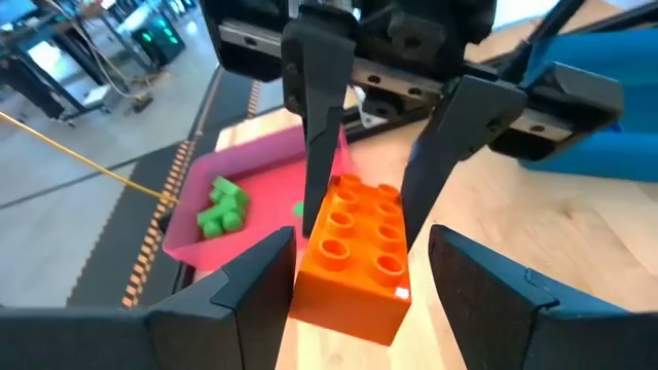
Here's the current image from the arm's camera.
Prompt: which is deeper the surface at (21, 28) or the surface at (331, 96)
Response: surface at (21, 28)

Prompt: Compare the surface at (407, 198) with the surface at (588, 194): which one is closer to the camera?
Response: surface at (407, 198)

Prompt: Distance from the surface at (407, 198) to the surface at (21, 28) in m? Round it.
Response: 4.6

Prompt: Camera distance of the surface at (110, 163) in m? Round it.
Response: 2.8

